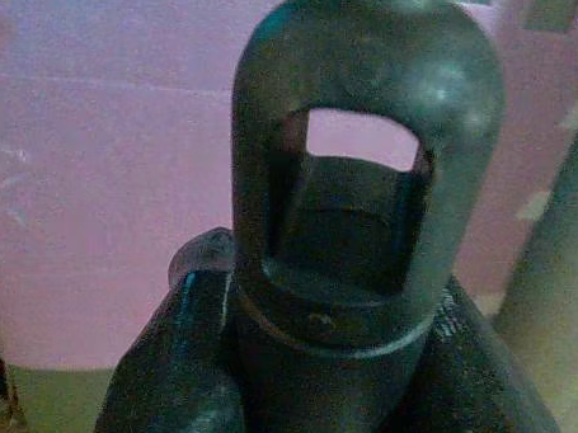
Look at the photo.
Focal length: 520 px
Say how far the spot at x=121, y=67 is from the spot at x=118, y=1. In inches, please.
Answer:
1.6 inches
Say how far the spot at x=188, y=310 is from the spot at x=116, y=182. In inches, please.
Answer:
13.6 inches
Say how far the spot at x=34, y=293 is from the spot at x=3, y=252. In inches, please.
Answer:
1.9 inches
The spot at x=118, y=1 — depth (inches)?
Answer:
12.7 inches
